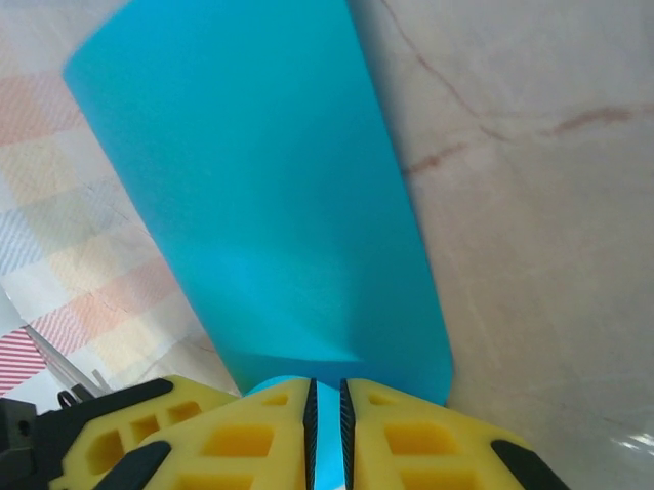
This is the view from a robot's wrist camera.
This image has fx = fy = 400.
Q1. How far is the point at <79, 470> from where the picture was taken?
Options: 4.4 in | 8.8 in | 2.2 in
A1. 4.4 in

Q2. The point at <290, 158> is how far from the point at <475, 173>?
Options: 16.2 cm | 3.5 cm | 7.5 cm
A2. 3.5 cm

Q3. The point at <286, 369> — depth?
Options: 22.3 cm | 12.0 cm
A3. 12.0 cm

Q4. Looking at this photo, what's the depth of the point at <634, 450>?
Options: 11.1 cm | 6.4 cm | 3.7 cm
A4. 6.4 cm

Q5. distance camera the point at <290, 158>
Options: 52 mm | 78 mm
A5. 78 mm

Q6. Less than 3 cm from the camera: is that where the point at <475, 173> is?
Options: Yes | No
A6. No

